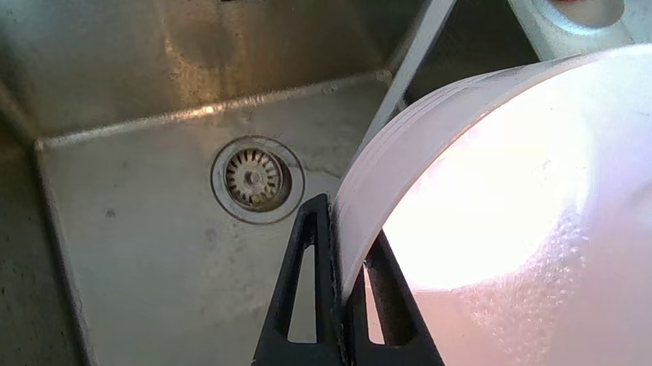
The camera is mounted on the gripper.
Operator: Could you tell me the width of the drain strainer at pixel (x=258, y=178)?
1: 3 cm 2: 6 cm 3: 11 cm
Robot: 3
